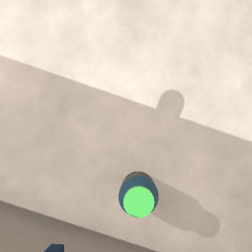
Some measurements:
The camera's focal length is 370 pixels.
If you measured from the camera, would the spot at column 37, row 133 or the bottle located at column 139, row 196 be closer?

The bottle located at column 139, row 196.

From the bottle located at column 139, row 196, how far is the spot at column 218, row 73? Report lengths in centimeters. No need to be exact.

22 cm.

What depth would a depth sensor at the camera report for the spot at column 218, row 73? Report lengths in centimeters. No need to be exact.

49 cm.

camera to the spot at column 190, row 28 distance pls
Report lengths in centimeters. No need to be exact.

49 cm.

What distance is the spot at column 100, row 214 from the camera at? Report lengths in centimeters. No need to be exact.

48 cm.

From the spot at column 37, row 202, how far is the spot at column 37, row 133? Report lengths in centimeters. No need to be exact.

9 cm.

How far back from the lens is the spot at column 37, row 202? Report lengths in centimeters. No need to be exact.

48 cm.

